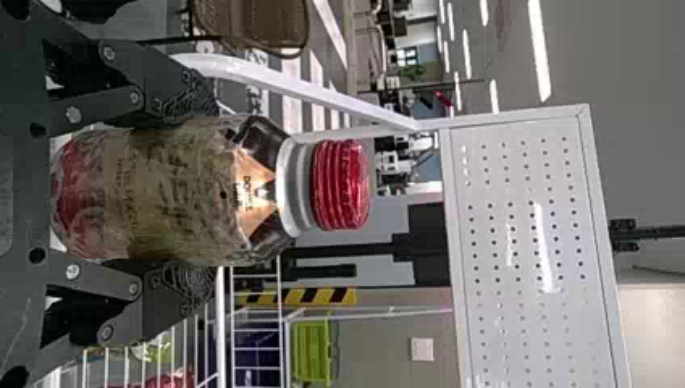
From where this photo was taken, how far away is the point at (551, 172)? Measure in centimetres.

around 44.9 centimetres

Is the point at (504, 220) more than 90 centimetres from where the picture was taken? Write 1 for yes and 0 for no.

0

Distance from camera: which is greater, the point at (414, 206) or the point at (464, 173)?

the point at (414, 206)

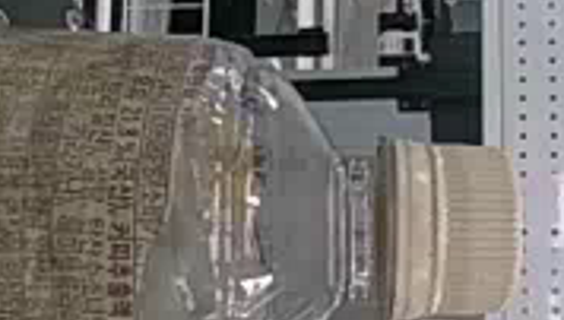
From where this photo was taken, how far away is the point at (36, 286)? Measure in centimetres.

around 9.4 centimetres

Is the point at (96, 223) more than 7 centimetres from where the picture was taken? Write 1 for yes and 0 for no.

1

